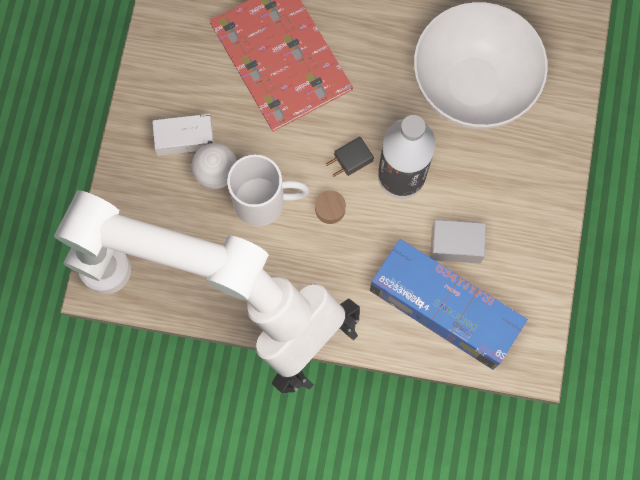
Prompt: how far apart the bowl at pixel (x=480, y=65) and the mug at pixel (x=258, y=188)
Roughly is fine.
Response: approx. 0.4 m

Prompt: Measure how far the block at pixel (x=458, y=241) and the ball at pixel (x=213, y=165) are from each other. Roughly is fine.
Response: approx. 0.4 m

Prompt: How far does the spot at pixel (x=100, y=79) sit from the spot at pixel (x=624, y=397)? Roughly is fine.
Response: approx. 1.3 m

Prompt: How far is the mug at pixel (x=258, y=188) from where the picture was taken? Roughly is fine.
Response: approx. 1.6 m

Prompt: I'd like the distance from the camera to the ball at pixel (x=213, y=165). Roughly is fine.
Response: approx. 1.6 m

Prompt: What's the as-the-crow-flies distance from the spot at pixel (x=449, y=87) to the spot at pixel (x=262, y=282)? Roughly is fine.
Response: approx. 0.5 m

